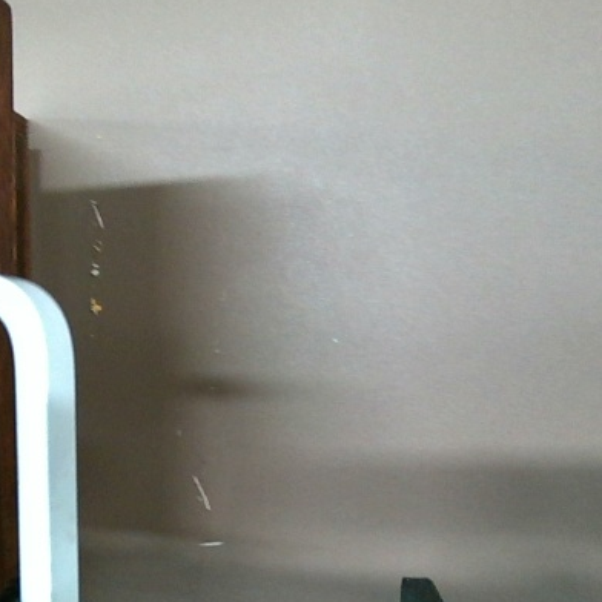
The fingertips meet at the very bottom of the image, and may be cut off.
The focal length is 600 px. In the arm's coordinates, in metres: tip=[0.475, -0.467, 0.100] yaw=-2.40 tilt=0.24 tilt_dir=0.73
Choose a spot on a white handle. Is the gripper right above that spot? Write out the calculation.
White handle: pixel (36, 324)
Spot straight below the gripper: (298, 481)
Offset right in the picture ~ -0.028 m
Offset up in the picture ~ 0.075 m
Picture right, in the arm's axes = (cos(yaw), sin(yaw)) = (cos(-2.40), sin(-2.40)) = (-0.737, -0.675)
Picture up, in the arm's axes = (-sin(yaw), cos(yaw)) = (0.675, -0.737)
Move = offset right * picture right + offset up * picture up = -0.028 * (-0.737, -0.675) + 0.075 * (0.675, -0.737) = (0.071, -0.036) m
Target = tip + move = (0.475, -0.467) + (0.071, -0.036) = (0.546, -0.503) m
Distance to move = sqrt(0.071**2 + (-0.036)**2) = 0.080 m
Lined up (within 0.02 m)? 0.080 >= 0.02, so no
